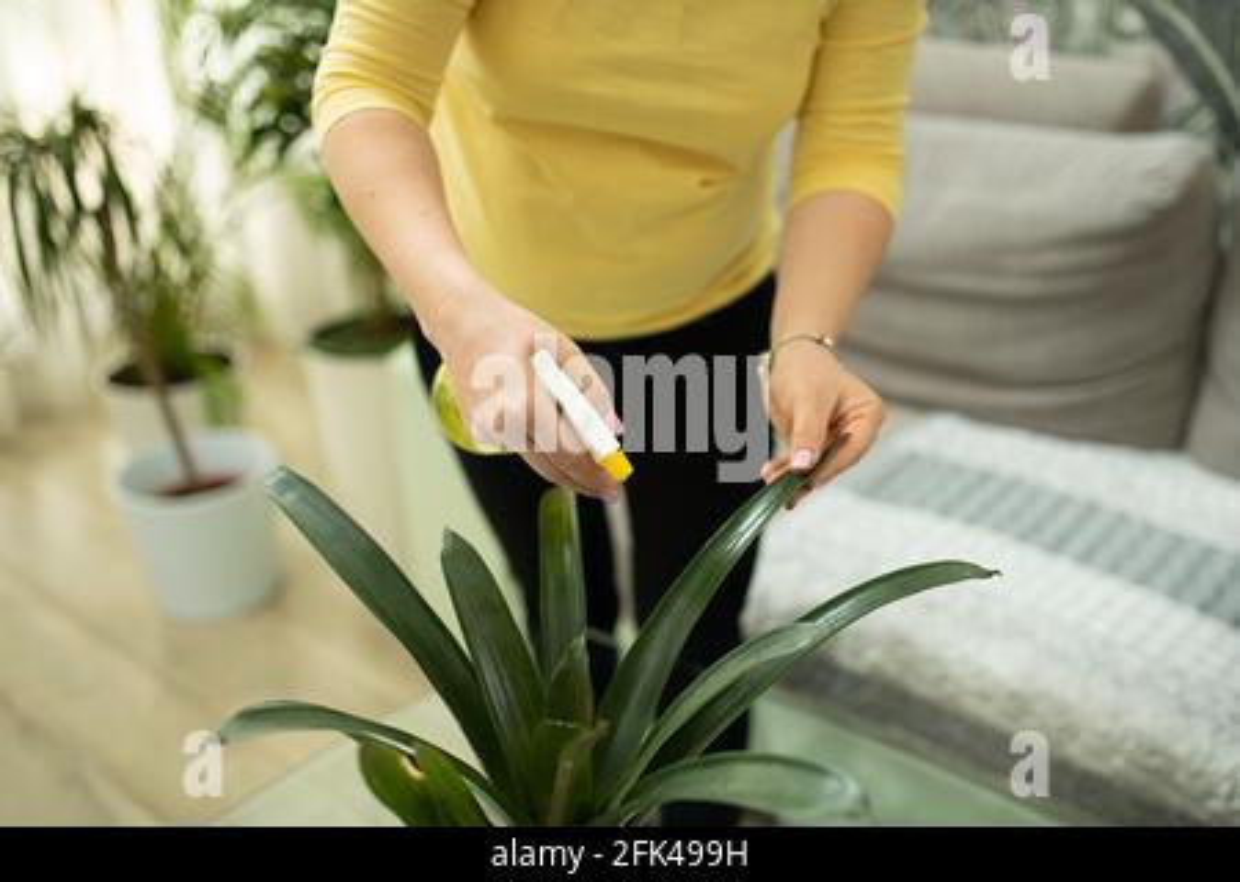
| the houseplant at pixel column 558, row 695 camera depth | 154 cm. |
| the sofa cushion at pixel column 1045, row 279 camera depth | 261 cm. |
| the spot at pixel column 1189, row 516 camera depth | 246 cm. |
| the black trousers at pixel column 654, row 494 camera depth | 197 cm. |
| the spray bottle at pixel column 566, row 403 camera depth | 144 cm. |
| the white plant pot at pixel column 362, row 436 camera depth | 313 cm. |
